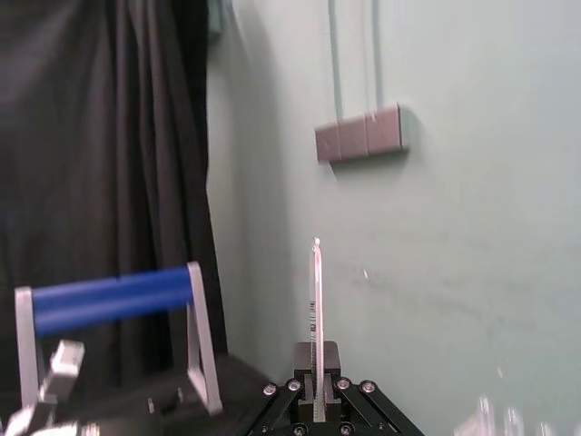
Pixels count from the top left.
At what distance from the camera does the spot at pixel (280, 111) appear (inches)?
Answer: 43.7 inches
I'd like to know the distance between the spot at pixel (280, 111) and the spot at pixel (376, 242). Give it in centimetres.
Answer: 52.9 centimetres
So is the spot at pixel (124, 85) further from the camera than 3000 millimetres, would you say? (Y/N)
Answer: N
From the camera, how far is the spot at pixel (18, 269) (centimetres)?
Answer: 112.9 centimetres
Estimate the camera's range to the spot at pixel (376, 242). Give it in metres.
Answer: 0.853 metres
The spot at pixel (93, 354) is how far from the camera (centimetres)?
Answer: 114.9 centimetres
